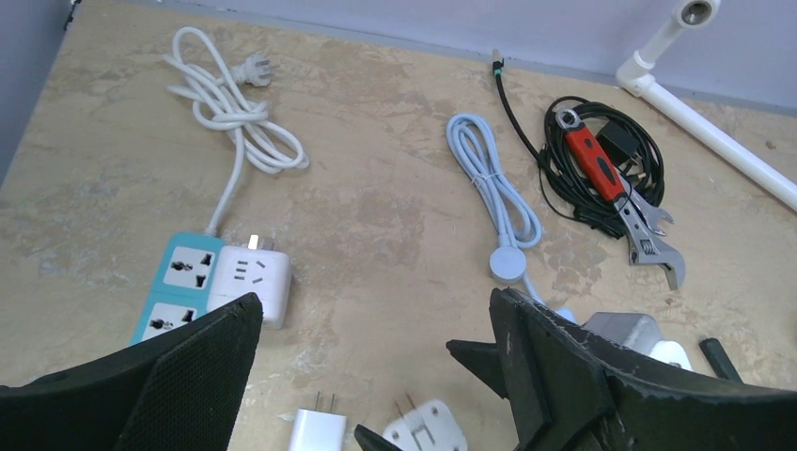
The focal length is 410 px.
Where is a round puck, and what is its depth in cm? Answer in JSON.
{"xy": [508, 264], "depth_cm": 40.3}
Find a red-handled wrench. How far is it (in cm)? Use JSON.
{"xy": [601, 169], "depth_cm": 48.9}
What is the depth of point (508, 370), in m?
0.129
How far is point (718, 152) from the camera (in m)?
0.571
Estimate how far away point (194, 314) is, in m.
0.329
